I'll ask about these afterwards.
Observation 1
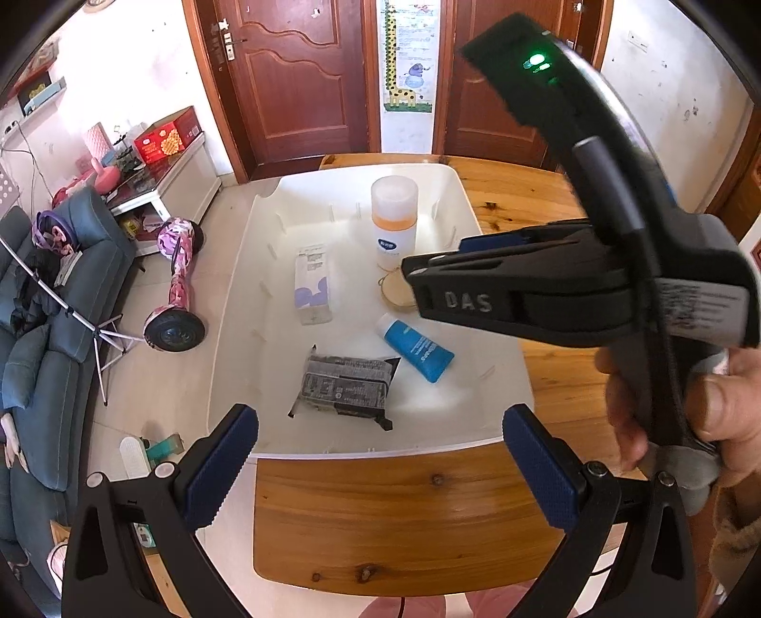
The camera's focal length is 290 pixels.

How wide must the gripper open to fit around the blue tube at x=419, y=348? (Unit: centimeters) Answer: 3.0 centimetres
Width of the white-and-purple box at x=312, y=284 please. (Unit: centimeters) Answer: 3.6 centimetres
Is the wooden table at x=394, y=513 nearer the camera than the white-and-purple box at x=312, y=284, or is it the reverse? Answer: The wooden table
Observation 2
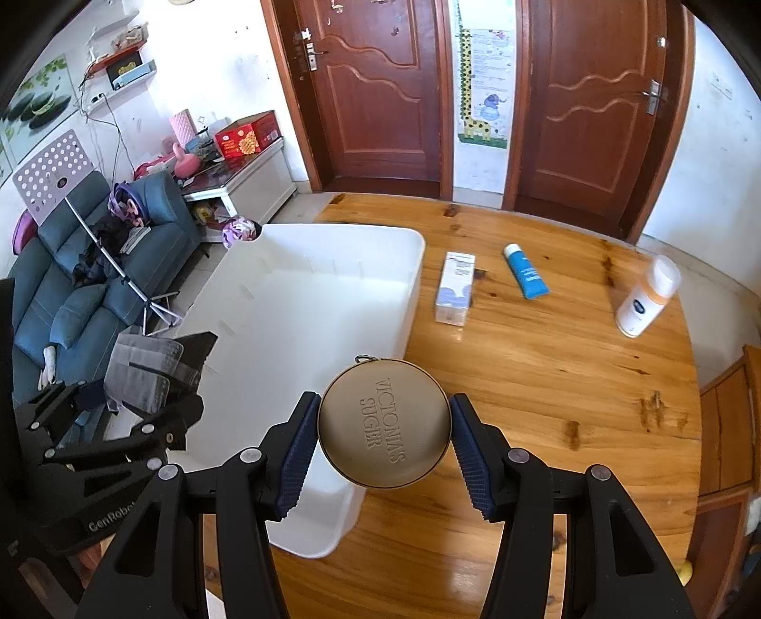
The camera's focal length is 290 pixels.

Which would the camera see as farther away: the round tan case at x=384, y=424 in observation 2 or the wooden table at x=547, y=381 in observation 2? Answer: The wooden table
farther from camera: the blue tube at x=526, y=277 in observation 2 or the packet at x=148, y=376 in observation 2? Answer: The blue tube
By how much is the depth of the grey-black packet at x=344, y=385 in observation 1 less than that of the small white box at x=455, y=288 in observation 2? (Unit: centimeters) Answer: 6.4 centimetres
